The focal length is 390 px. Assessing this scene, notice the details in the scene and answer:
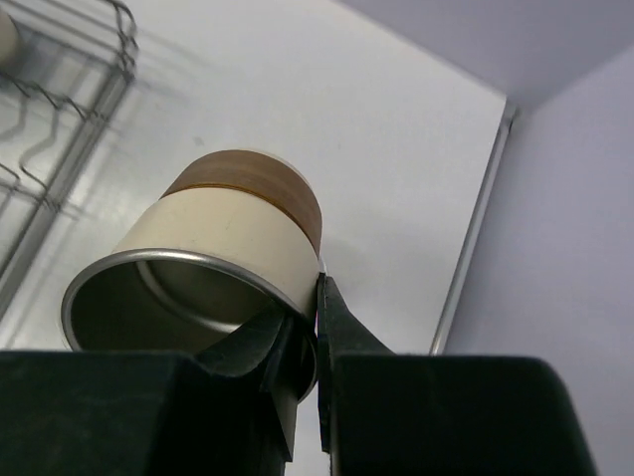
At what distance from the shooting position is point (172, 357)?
33mm

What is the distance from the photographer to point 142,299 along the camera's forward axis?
150mm

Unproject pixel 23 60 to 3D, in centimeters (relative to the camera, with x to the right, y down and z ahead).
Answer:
(-33.3, -20.2, 44.5)

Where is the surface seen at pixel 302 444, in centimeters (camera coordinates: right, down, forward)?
(-0.4, 5.5, 10.5)

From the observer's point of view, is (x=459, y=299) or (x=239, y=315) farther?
(x=459, y=299)

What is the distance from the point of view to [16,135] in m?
0.431

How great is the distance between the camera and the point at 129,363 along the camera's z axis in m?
0.034

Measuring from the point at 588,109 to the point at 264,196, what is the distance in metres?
0.509

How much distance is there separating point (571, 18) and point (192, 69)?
457 mm

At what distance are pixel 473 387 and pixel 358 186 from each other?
1.607ft

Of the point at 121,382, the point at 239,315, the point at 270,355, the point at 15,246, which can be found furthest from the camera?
the point at 15,246

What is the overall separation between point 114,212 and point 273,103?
23.4 cm

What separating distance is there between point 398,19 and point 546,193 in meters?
0.313

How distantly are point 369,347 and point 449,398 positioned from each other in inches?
1.97

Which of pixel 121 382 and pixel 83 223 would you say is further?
pixel 83 223

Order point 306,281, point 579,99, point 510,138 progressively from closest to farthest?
point 306,281, point 579,99, point 510,138

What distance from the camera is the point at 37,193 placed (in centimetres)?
42.5

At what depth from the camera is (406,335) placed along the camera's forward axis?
0.493 meters

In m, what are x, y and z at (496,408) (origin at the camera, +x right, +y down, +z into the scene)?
(0.014, 0.014, 0.031)

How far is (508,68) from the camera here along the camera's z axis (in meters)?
0.542

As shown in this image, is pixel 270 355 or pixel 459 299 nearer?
pixel 270 355

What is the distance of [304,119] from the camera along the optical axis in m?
0.512

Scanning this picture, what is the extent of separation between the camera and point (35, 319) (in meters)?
0.406
